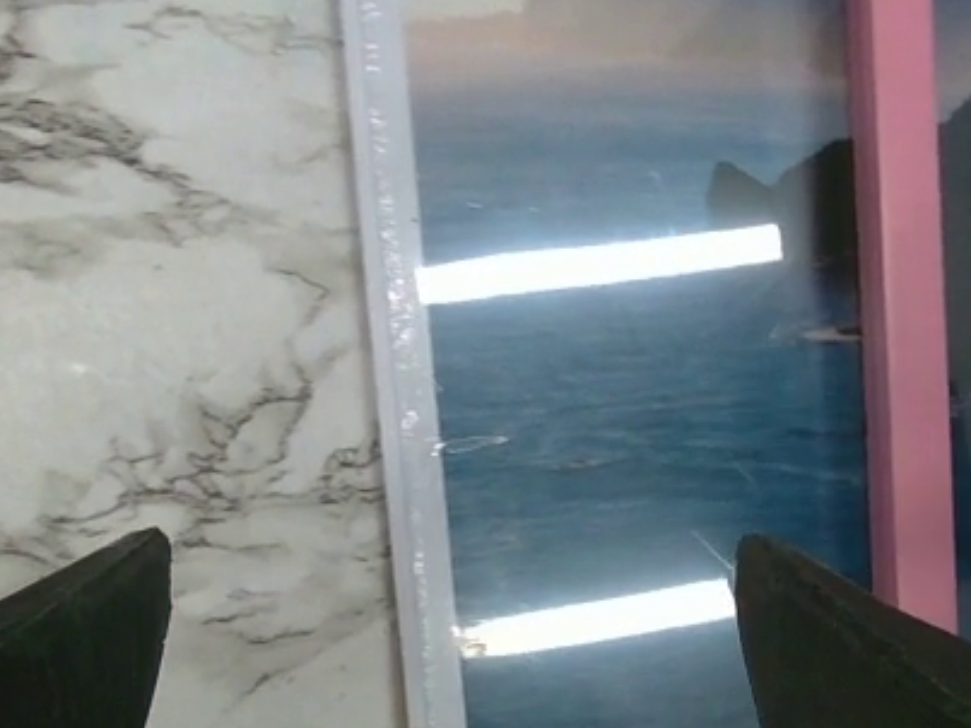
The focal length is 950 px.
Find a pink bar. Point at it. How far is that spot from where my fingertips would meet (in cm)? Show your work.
Where the fingertips would meet: pixel (451, 555), depth ≈ 14.9 cm
Pink bar: pixel (902, 278), depth ≈ 29.0 cm
Forward = object depth − fingertip depth = 29.0 − 14.9 = 14.1 cm
Right of the fingertips ≈ 13.3 cm
Down from the fingertips ≈ -6.7 cm
Distance = √(forward² + right² + down²) = √(14.1² + 13.3² + (-6.7)²) = 20.5 cm
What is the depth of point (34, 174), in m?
0.247
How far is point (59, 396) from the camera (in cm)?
25.0
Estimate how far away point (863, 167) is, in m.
0.295
